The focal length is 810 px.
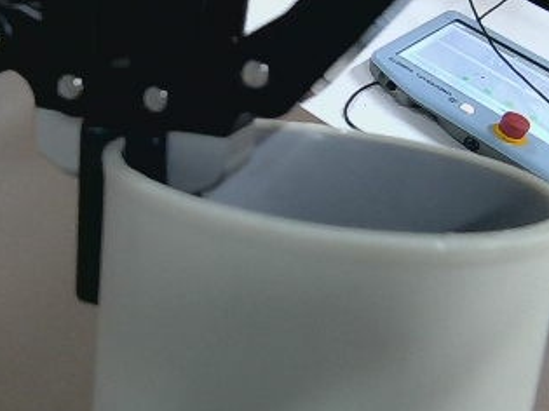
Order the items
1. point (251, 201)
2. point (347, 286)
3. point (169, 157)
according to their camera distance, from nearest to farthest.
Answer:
point (347, 286), point (169, 157), point (251, 201)

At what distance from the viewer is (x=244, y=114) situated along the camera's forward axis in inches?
5.78

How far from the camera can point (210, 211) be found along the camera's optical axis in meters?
0.119

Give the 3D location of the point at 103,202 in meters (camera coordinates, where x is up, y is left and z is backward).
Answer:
(0.001, 0.033, -0.157)

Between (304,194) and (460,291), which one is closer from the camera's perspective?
(460,291)

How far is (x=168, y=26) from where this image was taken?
14.2cm

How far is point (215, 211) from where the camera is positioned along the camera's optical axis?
0.119 m

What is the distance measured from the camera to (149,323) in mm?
132

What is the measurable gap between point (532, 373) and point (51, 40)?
0.341 ft

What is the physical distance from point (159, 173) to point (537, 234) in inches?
2.76

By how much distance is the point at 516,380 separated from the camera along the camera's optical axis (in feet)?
0.442

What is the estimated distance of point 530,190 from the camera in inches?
6.19

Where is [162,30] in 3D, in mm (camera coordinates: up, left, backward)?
(31, 20, -142)

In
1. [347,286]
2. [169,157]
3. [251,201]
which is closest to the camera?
[347,286]

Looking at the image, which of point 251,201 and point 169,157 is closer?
point 169,157

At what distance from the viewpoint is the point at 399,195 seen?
0.181 m

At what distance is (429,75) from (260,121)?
744 millimetres

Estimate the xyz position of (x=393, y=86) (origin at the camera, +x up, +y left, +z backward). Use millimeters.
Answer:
(131, -130, -880)

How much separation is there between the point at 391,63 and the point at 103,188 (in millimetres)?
755

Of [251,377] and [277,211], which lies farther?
[277,211]

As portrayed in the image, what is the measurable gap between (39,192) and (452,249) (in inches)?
16.25

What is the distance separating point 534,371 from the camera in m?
0.140

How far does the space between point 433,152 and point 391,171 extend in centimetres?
1.0
